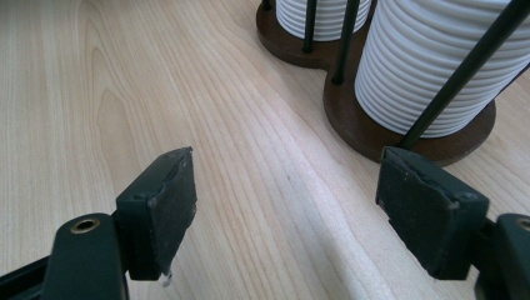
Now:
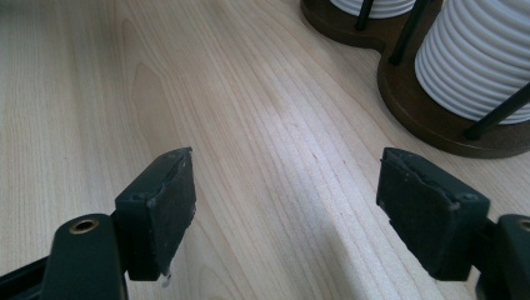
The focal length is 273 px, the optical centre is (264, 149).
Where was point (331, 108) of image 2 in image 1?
[280, 126]
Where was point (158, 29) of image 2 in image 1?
[124, 56]
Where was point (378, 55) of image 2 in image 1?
[325, 75]
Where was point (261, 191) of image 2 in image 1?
[210, 208]
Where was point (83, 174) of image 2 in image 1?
[46, 197]
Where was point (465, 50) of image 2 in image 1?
[384, 73]
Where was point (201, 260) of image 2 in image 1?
hidden
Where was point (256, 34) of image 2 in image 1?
[215, 58]
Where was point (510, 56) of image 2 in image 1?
[415, 80]
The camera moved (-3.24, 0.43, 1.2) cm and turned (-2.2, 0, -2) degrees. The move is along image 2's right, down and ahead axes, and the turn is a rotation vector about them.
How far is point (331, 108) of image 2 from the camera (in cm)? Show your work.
In image 1: (280, 126)
Lens distortion: small
Without the rotation = (280, 126) rotated by (2.2, 0, 2) degrees = (281, 116)
Parallax in x = 281 - 331 = -50 px
Pixels from centre = 281 - 264 = 17 px
Depth = (focal length * move right - pixels from centre * move ahead) / parallax = (273 * (-3.24) - 17 * 1.2) / (-50) = (-884.52 - 20.4) / (-50) = -904.92 / (-50) = 18.1 cm
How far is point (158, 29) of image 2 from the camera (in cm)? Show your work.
In image 1: (124, 56)
Lens distortion: small
Without the rotation = (124, 56) rotated by (2.2, 0, 2) degrees = (126, 39)
Parallax in x = 126 - 158 = -32 px
Pixels from centre = 126 - 264 = -138 px
Depth = (focal length * move right - pixels from centre * move ahead) / parallax = (273 * (-3.24) - (-138) * 1.2) / (-32) = (-884.52 - (-165.6)) / (-32) = -718.92 / (-32) = 22.5 cm
